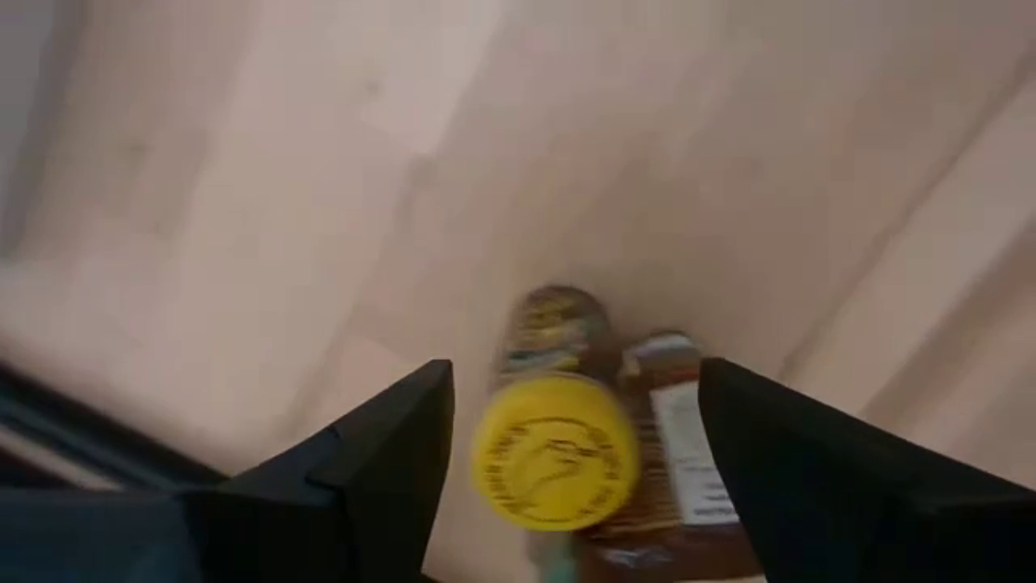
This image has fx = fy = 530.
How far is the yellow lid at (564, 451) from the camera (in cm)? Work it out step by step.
Physical size ≈ 4.6 cm
Edges: (473, 451), (636, 451)
Apparent size = 636 - 473 = 163 px
Depth = focal length × physical size / apparent size = 530 × 4.6 / 163 = 15.0 cm
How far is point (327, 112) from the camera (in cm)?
22.6
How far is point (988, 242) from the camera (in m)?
0.22
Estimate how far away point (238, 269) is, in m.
0.25
